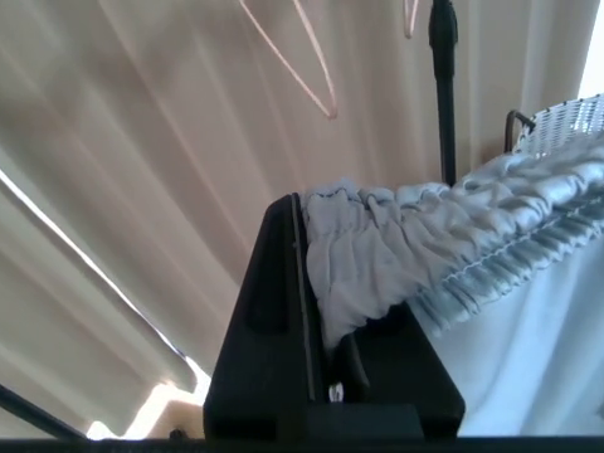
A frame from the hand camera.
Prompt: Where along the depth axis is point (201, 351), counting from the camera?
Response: 106.3cm

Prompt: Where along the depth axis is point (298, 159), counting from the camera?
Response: 88.8cm

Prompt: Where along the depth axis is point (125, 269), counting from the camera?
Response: 82.8cm

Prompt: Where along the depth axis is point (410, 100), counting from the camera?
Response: 93.9cm

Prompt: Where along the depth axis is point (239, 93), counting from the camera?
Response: 74.6cm

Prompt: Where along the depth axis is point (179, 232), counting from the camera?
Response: 84.6cm

